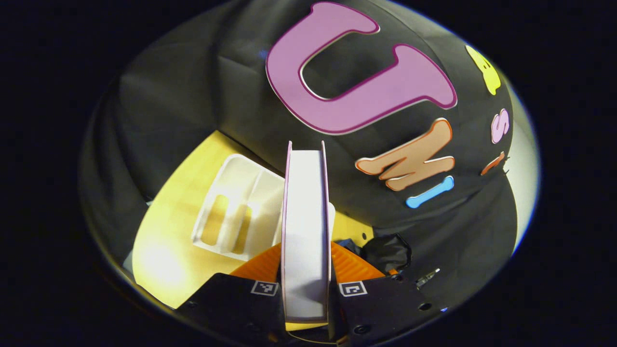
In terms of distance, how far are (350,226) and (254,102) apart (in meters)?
0.842

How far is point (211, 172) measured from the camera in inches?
16.30

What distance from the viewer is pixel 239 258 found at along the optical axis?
0.334 m

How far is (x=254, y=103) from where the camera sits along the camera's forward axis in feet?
1.020

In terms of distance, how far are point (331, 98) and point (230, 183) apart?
348mm

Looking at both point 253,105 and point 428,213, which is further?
point 428,213

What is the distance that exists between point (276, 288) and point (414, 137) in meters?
0.410

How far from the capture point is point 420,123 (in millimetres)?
271

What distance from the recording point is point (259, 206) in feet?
1.505

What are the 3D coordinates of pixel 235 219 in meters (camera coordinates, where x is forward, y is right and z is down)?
(0.401, -0.209, 0.143)

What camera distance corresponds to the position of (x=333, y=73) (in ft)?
0.668

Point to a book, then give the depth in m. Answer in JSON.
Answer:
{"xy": [306, 226], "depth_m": 0.099}

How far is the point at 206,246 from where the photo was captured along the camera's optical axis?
0.304m

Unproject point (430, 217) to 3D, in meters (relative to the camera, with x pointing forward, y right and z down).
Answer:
(0.793, 0.860, 0.327)

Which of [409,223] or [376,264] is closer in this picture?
[376,264]

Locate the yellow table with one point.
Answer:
(169, 240)

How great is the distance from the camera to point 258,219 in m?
0.445

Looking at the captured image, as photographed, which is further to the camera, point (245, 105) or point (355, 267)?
point (245, 105)

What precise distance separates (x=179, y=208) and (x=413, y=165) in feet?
2.280
